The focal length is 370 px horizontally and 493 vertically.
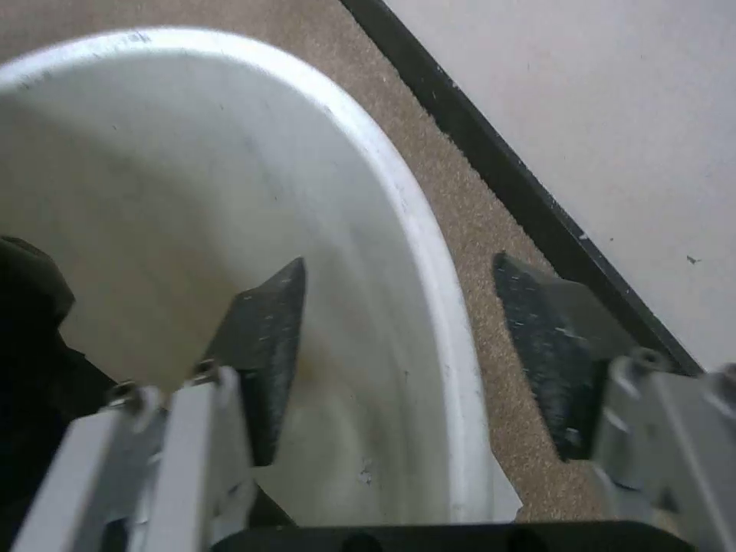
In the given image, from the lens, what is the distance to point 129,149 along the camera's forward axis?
0.571 ft

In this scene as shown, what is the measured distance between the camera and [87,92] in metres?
0.157

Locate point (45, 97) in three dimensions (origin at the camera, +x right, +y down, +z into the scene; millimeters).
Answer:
(-137, -58, 155)

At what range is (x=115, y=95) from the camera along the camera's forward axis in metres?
0.159

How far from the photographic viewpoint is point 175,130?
0.558ft

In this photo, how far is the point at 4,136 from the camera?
0.158 m

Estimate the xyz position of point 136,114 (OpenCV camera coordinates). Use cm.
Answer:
(-10.4, -5.5, 16.5)

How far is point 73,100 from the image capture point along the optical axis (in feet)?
0.518

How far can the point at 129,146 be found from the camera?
0.173 m

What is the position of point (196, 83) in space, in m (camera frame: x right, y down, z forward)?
(-0.072, -0.062, 0.155)

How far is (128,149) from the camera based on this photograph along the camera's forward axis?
0.569 feet

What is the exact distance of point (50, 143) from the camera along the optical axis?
164 millimetres
